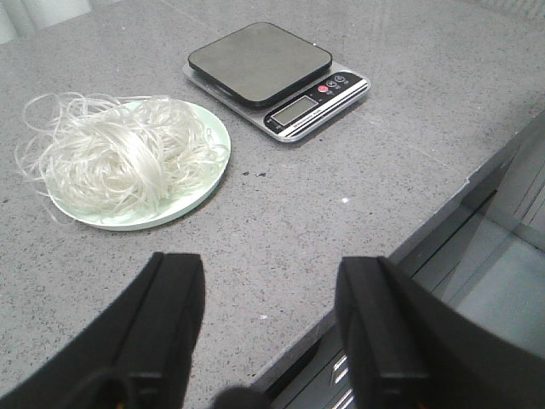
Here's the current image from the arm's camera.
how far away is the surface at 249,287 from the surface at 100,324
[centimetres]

I'd say 26.6 cm.

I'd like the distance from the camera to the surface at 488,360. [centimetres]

It's roughly 6.8 cm from the lens.

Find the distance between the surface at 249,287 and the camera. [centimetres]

I'd estimate 34.1 cm.

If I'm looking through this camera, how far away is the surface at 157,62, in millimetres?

About 590 mm.

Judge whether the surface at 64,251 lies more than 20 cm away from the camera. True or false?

true

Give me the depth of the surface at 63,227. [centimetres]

It's 39.6 cm away.

